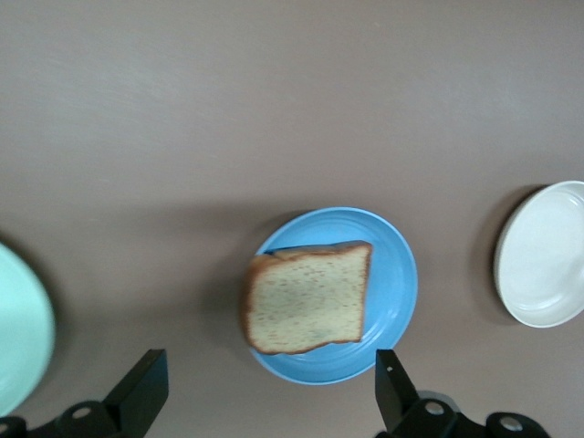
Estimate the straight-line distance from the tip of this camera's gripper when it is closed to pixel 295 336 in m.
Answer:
0.195

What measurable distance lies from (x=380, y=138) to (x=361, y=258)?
0.445 ft

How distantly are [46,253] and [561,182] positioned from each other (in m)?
0.568

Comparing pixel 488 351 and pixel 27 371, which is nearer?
pixel 27 371

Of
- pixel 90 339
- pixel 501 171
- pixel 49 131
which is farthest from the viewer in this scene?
pixel 501 171

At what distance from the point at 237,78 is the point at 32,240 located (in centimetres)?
23.1

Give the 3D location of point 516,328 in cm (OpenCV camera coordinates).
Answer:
(31.5, 15.0, 49.8)

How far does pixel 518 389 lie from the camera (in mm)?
524

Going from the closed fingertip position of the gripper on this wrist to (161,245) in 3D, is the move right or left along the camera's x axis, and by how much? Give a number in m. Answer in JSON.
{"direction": "left", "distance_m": 0.117}

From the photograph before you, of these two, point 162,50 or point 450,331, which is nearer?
point 162,50

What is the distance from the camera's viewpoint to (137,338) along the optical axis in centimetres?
34.7

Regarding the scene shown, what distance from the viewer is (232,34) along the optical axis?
31.8 cm

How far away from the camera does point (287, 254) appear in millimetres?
338

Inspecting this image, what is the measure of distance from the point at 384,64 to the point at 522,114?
0.197 meters

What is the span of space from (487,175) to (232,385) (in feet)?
1.274

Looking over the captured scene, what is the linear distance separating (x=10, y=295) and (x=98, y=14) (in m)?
0.247

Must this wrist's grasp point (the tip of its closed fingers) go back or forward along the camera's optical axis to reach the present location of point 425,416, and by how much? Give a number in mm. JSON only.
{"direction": "back", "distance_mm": 64}

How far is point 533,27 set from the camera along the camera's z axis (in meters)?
0.407

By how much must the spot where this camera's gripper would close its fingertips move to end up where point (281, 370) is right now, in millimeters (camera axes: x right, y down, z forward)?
(-4, 96, 211)

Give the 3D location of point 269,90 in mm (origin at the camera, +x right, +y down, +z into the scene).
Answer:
(-24, -126, 337)

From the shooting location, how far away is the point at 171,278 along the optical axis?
13.58 inches

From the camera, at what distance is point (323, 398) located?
0.425 meters

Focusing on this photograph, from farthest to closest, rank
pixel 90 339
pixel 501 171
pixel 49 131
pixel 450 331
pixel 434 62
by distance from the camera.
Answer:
1. pixel 450 331
2. pixel 501 171
3. pixel 434 62
4. pixel 90 339
5. pixel 49 131

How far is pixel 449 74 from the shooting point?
1.273 ft

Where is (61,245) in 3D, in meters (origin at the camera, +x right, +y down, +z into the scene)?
(-0.207, 0.020, 0.311)

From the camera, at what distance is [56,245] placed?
1.015 feet

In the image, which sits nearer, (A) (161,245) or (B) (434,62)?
(A) (161,245)
